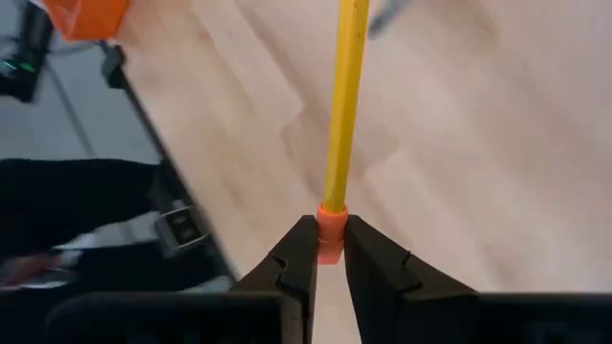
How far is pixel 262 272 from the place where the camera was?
0.07 m

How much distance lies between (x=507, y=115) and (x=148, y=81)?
0.39m

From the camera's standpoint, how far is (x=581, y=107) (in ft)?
0.58

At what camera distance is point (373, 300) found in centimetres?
7.5

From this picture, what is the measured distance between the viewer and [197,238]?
0.35 meters

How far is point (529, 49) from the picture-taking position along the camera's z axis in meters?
0.18

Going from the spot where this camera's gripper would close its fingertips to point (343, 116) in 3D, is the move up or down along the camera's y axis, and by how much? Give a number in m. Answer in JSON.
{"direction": "up", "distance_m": 0.034}

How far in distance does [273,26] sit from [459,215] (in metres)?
0.22

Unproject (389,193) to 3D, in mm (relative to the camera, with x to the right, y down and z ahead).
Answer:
(69, 15, 247)

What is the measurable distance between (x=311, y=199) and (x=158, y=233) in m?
0.18

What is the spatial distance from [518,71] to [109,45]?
478mm

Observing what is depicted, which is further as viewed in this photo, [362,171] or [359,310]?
[362,171]

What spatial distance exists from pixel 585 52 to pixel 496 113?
0.05 meters

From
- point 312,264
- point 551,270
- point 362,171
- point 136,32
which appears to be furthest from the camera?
point 136,32

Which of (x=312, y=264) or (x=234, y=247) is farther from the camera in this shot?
(x=234, y=247)

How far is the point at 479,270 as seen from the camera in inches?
8.63

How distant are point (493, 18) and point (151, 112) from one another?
0.38m

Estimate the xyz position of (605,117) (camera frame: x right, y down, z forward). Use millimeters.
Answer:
(170, -32, 172)

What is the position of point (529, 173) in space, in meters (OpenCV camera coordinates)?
(0.144, 0.000, 0.195)

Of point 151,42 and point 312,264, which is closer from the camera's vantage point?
point 312,264

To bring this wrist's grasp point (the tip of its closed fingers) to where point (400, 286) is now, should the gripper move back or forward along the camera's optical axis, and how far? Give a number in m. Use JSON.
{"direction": "back", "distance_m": 0.048}

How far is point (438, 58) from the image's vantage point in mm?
213

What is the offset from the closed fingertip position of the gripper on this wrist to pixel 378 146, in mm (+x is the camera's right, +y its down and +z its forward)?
(49, -40, 137)

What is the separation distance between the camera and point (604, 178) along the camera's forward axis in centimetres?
17.6

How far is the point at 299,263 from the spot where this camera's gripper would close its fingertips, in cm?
4.1

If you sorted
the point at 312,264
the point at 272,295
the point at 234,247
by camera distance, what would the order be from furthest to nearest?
the point at 234,247 > the point at 312,264 > the point at 272,295

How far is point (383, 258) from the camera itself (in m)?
0.07
